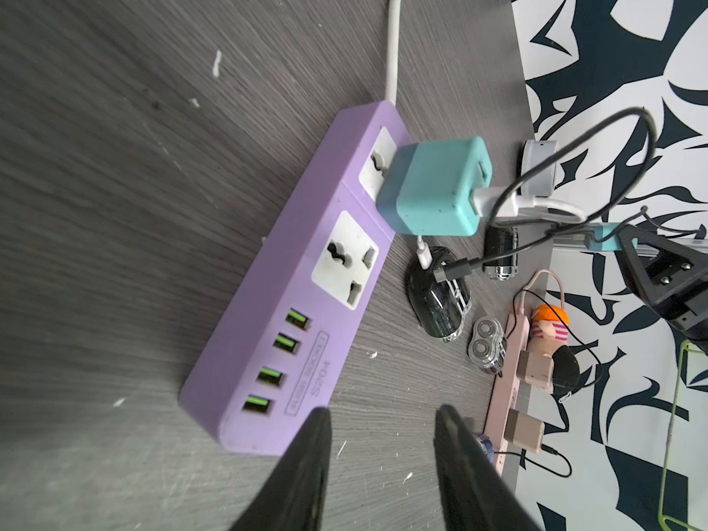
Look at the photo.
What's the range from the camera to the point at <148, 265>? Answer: 11 cm
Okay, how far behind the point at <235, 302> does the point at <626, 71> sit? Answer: 29 cm
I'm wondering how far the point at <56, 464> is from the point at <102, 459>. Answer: 1 cm
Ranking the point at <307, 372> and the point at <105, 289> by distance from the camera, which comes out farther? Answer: The point at <307, 372>
